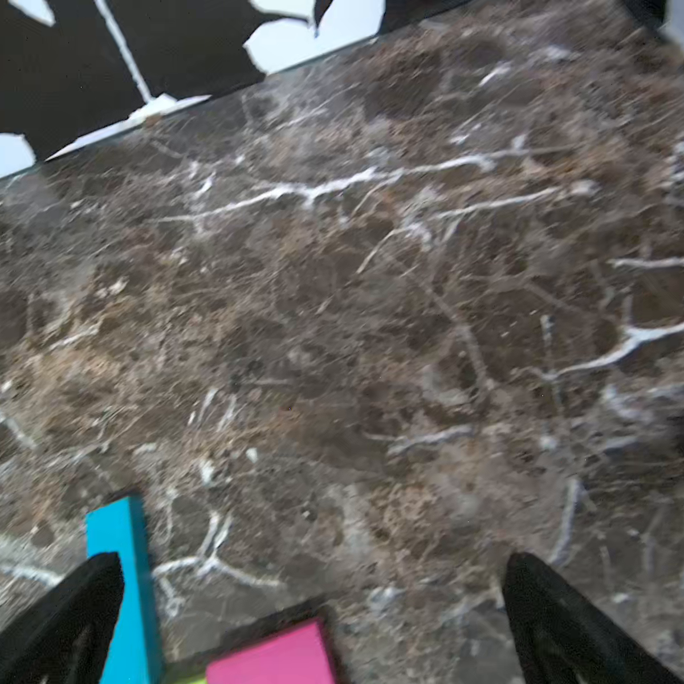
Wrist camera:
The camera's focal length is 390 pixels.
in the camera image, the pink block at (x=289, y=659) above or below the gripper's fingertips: below
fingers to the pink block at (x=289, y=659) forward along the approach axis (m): 0.041
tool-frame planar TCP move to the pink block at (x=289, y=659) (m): left 0.010 and down 0.118
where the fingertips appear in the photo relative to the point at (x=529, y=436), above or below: below
